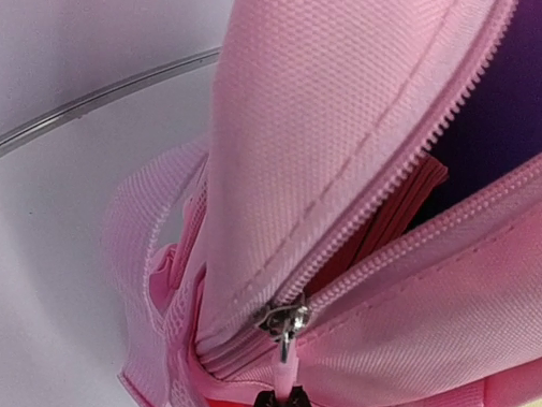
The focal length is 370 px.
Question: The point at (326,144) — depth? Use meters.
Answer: It's 0.07 meters away.

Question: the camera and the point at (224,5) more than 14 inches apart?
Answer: yep

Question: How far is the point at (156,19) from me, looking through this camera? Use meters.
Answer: 0.43 meters, roughly.

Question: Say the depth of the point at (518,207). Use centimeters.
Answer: It's roughly 8 centimeters from the lens.

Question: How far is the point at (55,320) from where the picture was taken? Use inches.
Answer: Depth: 11 inches.

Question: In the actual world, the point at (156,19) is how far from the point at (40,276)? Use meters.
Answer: It's about 0.35 meters.

